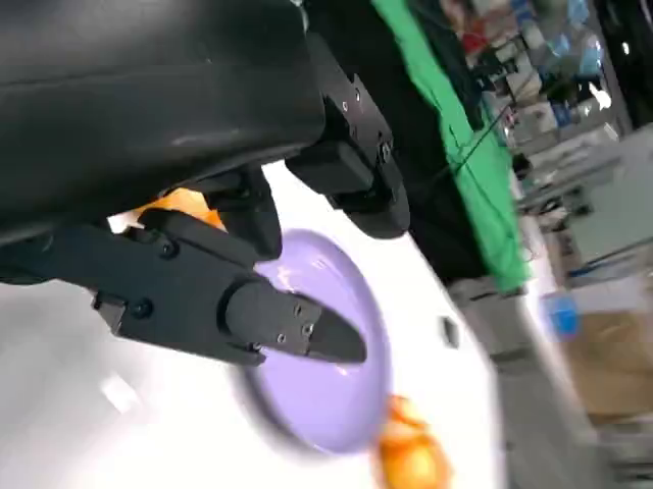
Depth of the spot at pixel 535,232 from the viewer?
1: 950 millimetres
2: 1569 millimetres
2
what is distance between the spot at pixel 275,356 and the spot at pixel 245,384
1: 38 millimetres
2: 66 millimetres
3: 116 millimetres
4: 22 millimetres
1
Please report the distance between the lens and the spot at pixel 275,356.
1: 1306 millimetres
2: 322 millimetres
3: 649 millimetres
2
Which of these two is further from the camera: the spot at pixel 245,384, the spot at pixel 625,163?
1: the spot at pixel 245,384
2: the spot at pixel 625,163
2
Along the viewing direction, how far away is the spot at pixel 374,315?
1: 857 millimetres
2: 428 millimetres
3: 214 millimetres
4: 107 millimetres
2
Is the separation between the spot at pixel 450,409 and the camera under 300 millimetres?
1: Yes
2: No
2
